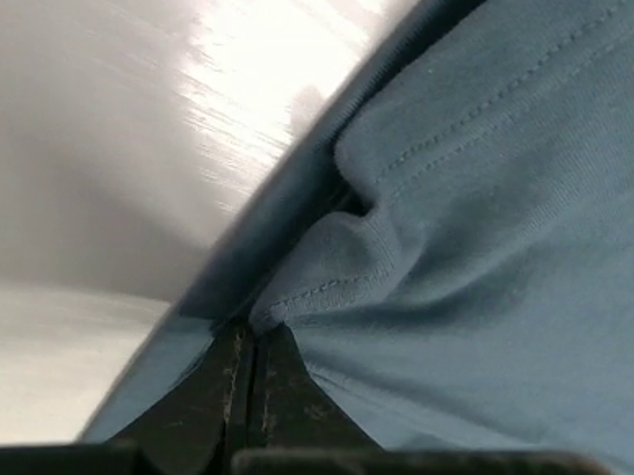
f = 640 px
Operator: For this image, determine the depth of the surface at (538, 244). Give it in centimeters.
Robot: 16.4
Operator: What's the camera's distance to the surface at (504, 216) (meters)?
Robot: 0.149
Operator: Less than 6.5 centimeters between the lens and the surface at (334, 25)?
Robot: no
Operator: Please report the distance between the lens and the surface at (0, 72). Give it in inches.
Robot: 3.6
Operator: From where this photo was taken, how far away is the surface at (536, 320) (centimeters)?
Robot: 18.7
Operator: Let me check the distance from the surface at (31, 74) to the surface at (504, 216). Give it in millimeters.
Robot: 104
